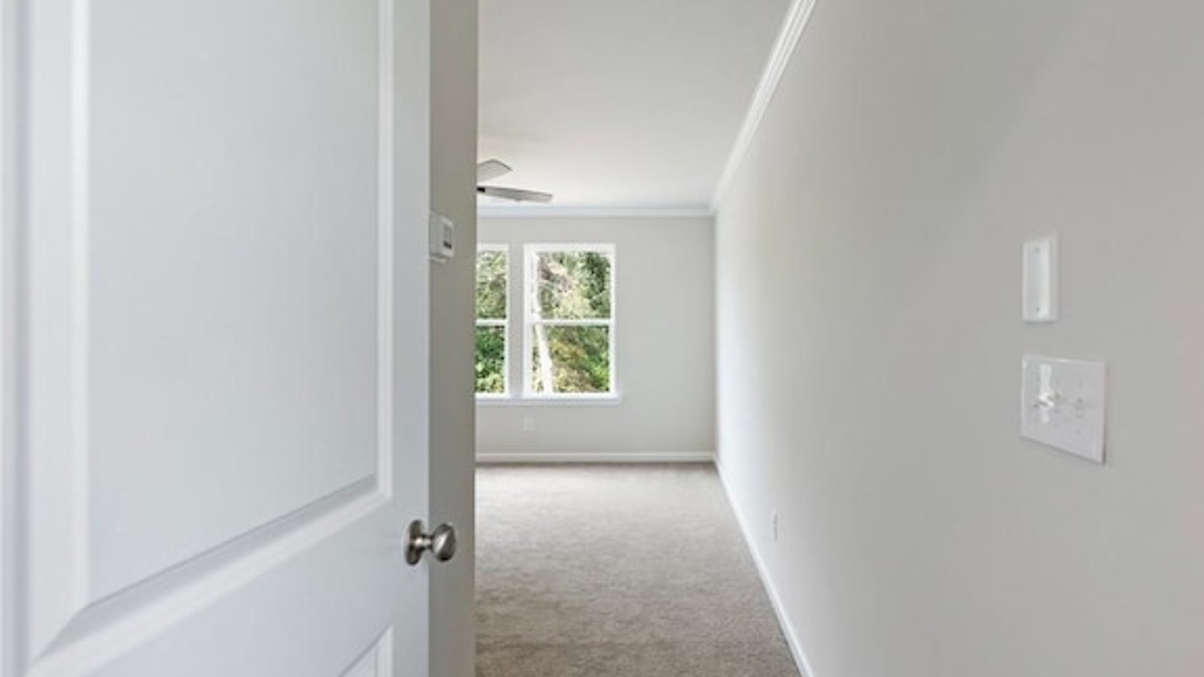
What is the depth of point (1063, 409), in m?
0.822
